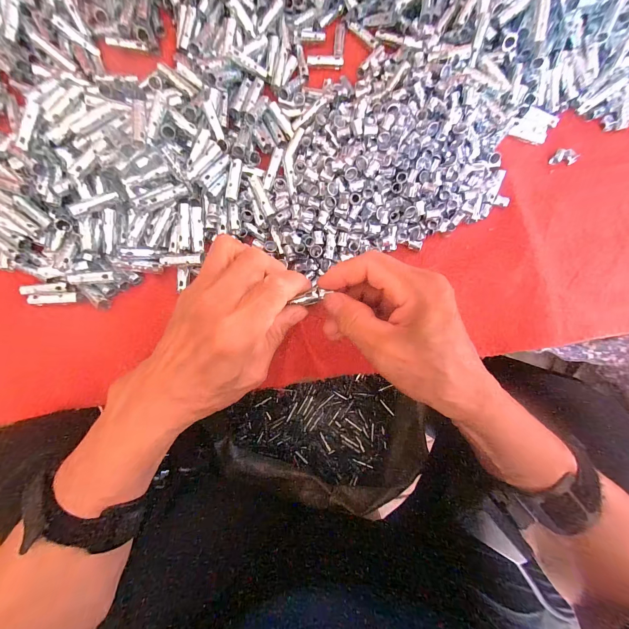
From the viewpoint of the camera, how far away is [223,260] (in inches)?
7.84

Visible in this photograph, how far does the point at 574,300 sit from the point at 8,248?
1.692ft

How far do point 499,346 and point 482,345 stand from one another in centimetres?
1.4

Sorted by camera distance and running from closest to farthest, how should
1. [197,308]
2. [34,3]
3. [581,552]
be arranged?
[197,308] → [581,552] → [34,3]

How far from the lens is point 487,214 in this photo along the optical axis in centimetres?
29.1

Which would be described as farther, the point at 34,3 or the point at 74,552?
the point at 34,3

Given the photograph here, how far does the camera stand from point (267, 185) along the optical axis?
0.898 ft

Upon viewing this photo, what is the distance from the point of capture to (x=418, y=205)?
269mm

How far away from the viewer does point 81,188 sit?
251 millimetres

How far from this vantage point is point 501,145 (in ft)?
0.992

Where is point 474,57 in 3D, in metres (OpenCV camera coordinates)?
(0.154, -0.248, 0.283)

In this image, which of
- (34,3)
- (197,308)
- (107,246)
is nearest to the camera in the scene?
(197,308)

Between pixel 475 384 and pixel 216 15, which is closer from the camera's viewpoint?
pixel 475 384

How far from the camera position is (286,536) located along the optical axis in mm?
430

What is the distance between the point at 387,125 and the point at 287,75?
13.0cm

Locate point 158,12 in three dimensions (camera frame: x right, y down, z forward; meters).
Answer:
(-0.164, -0.317, 0.307)

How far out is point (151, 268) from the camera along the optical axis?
0.266 meters

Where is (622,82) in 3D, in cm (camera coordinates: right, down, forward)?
(31.0, -23.3, 29.5)

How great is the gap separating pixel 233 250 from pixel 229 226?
77mm

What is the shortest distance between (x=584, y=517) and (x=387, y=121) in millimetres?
327

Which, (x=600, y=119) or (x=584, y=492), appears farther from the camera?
(x=600, y=119)

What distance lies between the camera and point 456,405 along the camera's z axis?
0.602ft

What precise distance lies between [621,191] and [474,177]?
0.555 feet
